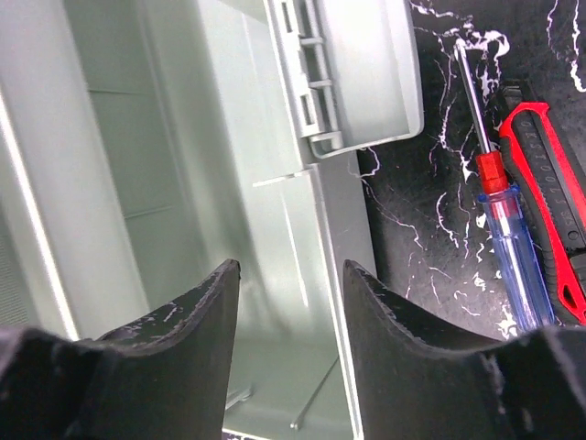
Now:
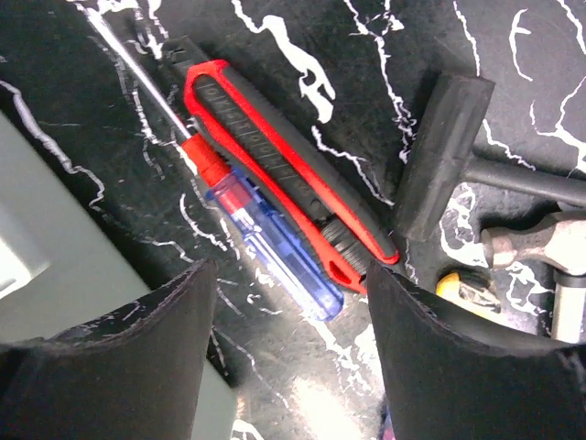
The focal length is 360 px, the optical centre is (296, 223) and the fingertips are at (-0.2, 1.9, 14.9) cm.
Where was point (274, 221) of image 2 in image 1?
[527, 236]
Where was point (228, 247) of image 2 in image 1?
[460, 246]
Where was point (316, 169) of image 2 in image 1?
out of view
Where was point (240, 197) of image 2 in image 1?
[509, 209]
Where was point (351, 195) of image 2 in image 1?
out of view
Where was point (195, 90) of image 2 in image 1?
[513, 119]
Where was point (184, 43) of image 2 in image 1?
[524, 84]
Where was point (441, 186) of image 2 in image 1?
out of view
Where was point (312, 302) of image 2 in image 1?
[526, 316]
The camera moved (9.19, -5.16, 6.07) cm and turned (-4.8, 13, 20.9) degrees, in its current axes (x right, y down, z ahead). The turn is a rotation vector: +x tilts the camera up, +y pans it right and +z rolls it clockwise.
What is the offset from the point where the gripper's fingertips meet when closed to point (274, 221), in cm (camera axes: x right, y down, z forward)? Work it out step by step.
Same point in image 1: (527, 236)
Lens distortion: small
Without the rotation = (527, 236) rotated by (4.8, -13, -20.9) degrees = (413, 145)
Parallax in x = 413 - 274 = 139 px
Pixels from centre = 413 - 296 = 117 px
Depth = (focal length × move right - pixels from centre × move ahead) / parallax = (360 × 9.19 - 117 × 6.07) / 139 = (3308.4 - 710.19) / 139 = 2598.21 / 139 = 18.7 cm
Right of the camera = (x - centre x) × depth / focal length = (274 - 296) × 18.7 / 360 = -1.1 cm
Down from the camera = (y - centre y) × depth / focal length = (221 - 223) × 18.7 / 360 = -0.1 cm
Offset = (right, down, depth) - fingertips = (-1.1, -0.1, 18.7) - (-0.2, 1.9, 14.9) = (-0.9, -2.0, 3.8) cm
Between the fingers? no
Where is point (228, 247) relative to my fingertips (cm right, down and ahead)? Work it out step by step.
Same point in image 1: (460, 246)
Lens distortion: small
Without the rotation = (460, 246) rotated by (4.8, -13, -20.9) degrees = (364, 174)
Parallax in x = 364 - 228 = 136 px
Pixels from centre = 364 - 296 = 68 px
Depth = (focal length × move right - pixels from centre × move ahead) / parallax = (360 × 9.19 - 68 × 6.07) / 136 = (3308.4 - 412.76) / 136 = 2895.64 / 136 = 21.3 cm
Right of the camera = (x - centre x) × depth / focal length = (228 - 296) × 21.3 / 360 = -4.0 cm
Down from the camera = (y - centre y) × depth / focal length = (247 - 223) × 21.3 / 360 = 1.4 cm
Offset = (right, down, depth) - fingertips = (-4.0, 1.4, 21.3) - (-0.2, 1.9, 14.9) = (-3.8, -0.5, 6.4) cm
Between the fingers? no
